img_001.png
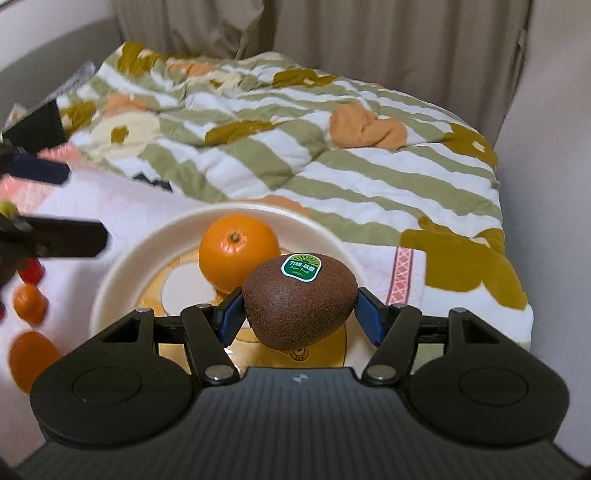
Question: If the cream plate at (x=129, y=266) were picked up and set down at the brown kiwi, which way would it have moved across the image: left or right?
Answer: right

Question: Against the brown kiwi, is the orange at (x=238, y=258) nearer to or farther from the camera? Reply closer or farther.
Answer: farther

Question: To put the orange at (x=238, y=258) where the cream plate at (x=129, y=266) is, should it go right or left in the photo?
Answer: left

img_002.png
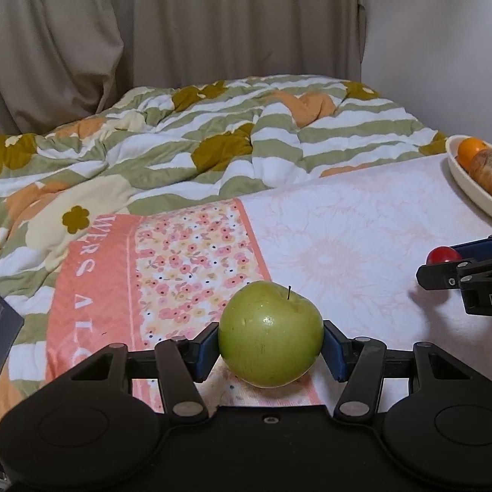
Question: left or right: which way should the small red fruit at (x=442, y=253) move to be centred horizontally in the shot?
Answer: left

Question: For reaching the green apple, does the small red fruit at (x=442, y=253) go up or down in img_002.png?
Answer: down

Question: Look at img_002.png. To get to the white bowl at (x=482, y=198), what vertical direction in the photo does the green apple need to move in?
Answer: up

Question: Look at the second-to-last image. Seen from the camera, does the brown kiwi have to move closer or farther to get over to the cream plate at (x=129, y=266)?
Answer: farther

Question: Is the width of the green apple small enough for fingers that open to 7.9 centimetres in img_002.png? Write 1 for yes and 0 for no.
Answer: 1

